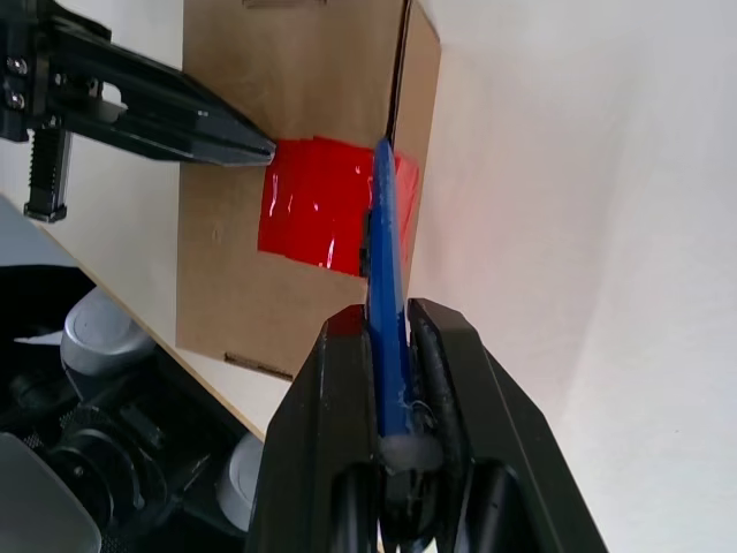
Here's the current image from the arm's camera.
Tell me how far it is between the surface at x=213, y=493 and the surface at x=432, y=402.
0.357 meters
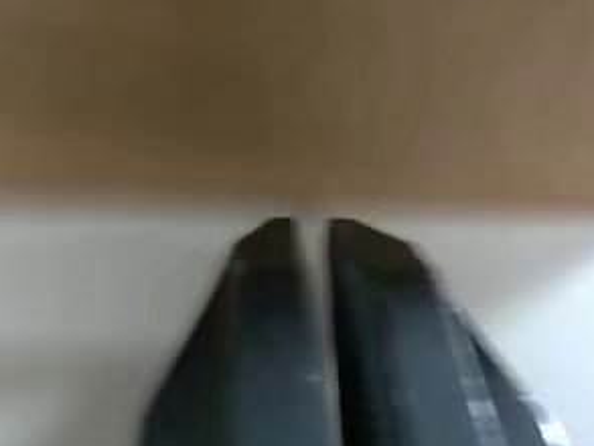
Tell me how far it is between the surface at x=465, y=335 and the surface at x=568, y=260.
0.052 meters
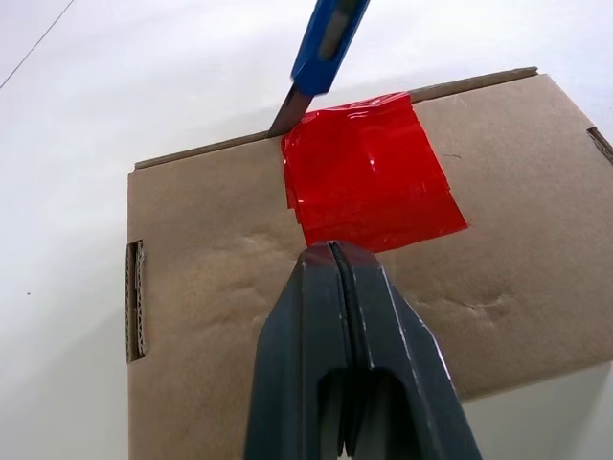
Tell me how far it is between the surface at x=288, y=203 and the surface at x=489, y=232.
0.060 meters
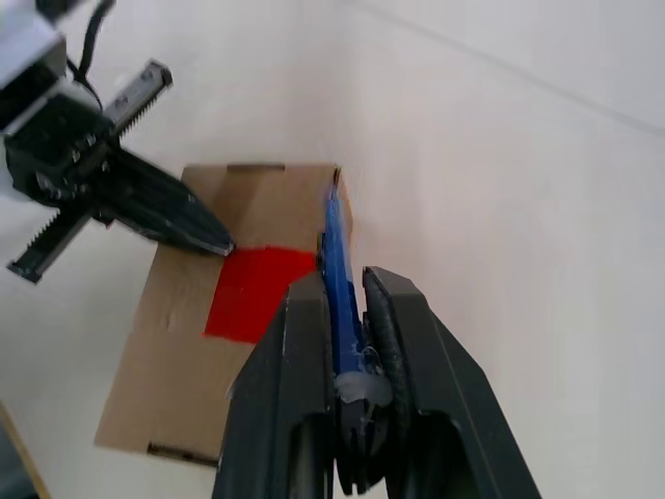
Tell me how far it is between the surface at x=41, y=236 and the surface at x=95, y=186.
0.043 meters
